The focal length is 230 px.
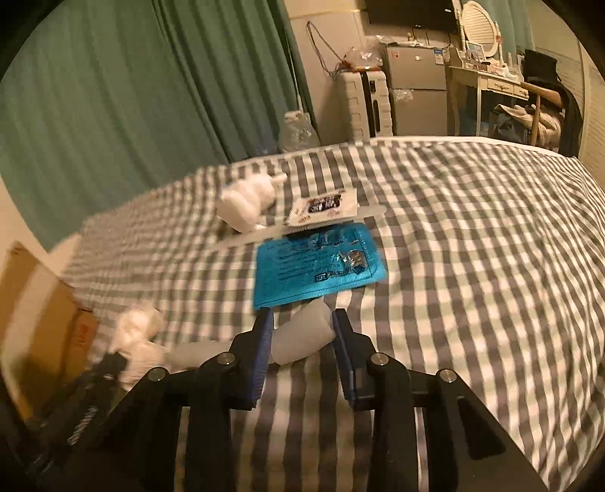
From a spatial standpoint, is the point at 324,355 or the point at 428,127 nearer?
the point at 324,355

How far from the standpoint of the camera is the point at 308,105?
152.0 cm

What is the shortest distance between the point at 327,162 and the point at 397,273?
6.27 inches

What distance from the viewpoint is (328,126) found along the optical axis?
1625mm

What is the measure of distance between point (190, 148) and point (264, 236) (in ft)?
5.748

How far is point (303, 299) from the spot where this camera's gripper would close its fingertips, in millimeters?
26

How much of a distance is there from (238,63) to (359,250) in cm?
192.1

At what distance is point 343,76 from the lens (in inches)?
41.09

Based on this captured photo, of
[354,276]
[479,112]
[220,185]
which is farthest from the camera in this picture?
[479,112]

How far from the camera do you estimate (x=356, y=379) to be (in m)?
0.070

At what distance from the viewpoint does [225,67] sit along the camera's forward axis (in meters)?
1.315

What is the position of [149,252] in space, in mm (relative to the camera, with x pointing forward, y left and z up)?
(236, 183, 2)

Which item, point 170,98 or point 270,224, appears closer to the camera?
point 270,224

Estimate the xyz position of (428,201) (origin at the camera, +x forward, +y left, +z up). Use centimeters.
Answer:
(18.2, -11.2, 4.6)

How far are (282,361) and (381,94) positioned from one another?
147.9 cm

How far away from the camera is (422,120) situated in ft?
3.870

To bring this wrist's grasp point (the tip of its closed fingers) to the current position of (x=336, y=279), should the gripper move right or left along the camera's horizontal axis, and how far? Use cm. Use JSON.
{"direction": "right", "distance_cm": 2.2}

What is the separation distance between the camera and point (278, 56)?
1267 millimetres

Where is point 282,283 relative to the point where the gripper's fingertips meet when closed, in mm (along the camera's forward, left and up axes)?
(38, 16, 15)

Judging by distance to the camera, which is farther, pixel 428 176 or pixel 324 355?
pixel 428 176

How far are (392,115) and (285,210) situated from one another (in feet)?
4.635

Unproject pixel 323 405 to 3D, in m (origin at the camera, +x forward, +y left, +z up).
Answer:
(0.107, -0.011, -0.083)

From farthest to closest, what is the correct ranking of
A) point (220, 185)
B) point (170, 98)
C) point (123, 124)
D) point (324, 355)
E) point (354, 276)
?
point (170, 98) > point (123, 124) > point (220, 185) > point (354, 276) > point (324, 355)

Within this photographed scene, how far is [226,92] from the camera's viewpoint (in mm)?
1474

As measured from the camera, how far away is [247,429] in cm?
10.4

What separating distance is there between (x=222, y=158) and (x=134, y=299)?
76.57 inches

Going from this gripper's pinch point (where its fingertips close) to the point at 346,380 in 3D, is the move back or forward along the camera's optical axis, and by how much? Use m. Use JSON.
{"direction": "back", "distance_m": 0.056}
